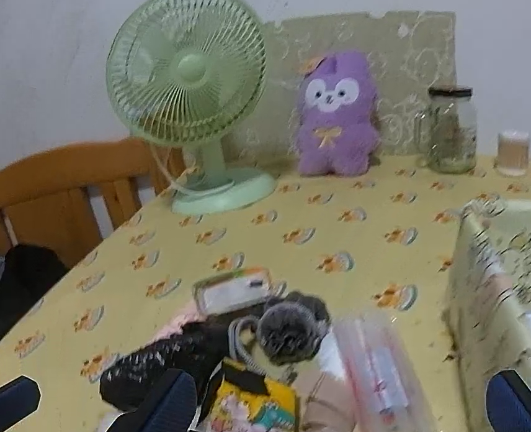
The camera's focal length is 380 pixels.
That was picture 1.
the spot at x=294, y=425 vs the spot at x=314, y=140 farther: The spot at x=314, y=140
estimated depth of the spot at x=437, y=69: 603 mm
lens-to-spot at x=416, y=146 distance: 669 mm
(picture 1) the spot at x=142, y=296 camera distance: 375 mm
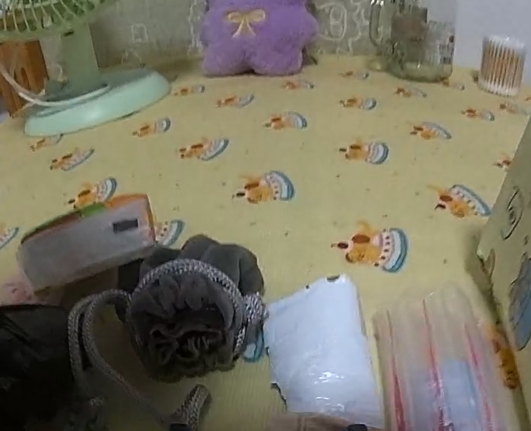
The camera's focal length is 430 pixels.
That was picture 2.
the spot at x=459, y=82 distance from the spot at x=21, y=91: 495 mm
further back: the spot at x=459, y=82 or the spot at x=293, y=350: The spot at x=459, y=82
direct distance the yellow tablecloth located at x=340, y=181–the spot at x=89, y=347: 183 mm
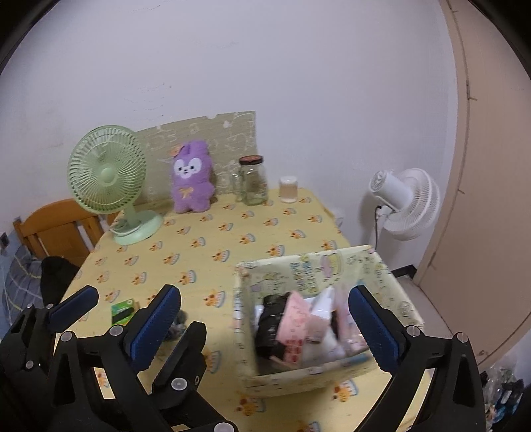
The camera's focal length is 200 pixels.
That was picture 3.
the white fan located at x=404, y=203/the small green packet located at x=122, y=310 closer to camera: The small green packet
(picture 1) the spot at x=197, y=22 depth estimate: 435 mm
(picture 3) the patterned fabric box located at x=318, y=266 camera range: 267 mm
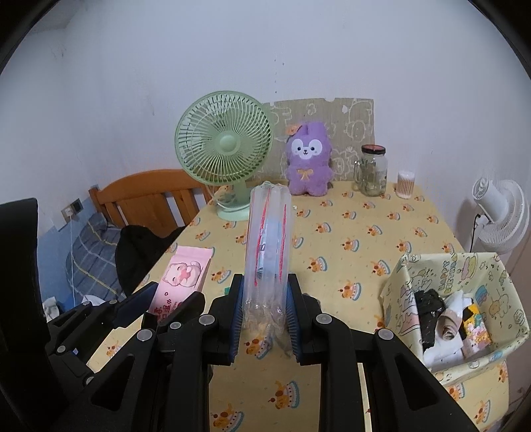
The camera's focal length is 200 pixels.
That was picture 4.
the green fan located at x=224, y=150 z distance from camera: 384 mm
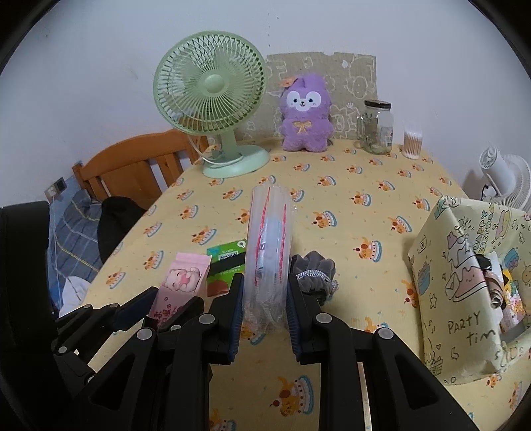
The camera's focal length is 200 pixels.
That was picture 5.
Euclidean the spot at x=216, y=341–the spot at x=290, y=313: 36 mm
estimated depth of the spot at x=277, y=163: 460 mm
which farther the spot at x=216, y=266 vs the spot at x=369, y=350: The spot at x=216, y=266
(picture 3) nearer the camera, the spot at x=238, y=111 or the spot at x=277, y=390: The spot at x=277, y=390
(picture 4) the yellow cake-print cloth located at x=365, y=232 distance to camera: 400 mm
